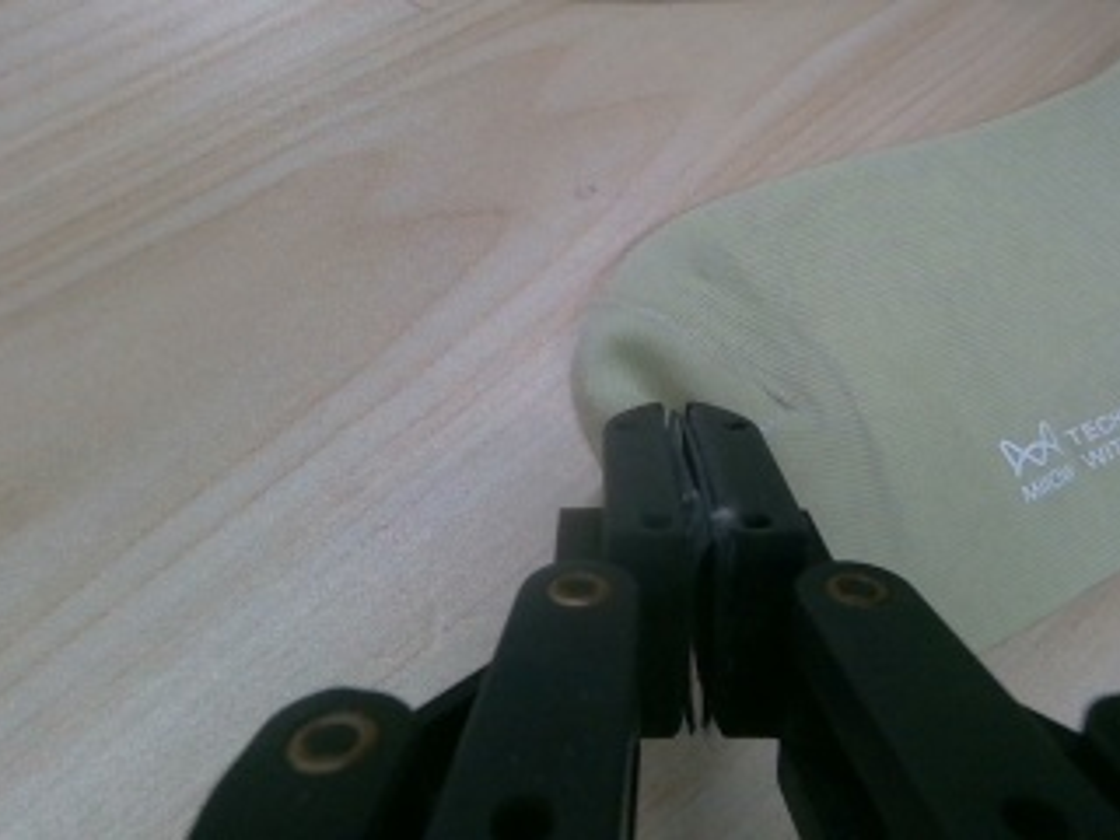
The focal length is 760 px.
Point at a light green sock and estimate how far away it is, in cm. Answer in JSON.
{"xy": [1013, 313], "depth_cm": 13.2}
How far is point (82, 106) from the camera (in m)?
0.123
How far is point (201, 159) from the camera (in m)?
0.122
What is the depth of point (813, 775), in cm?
7.0
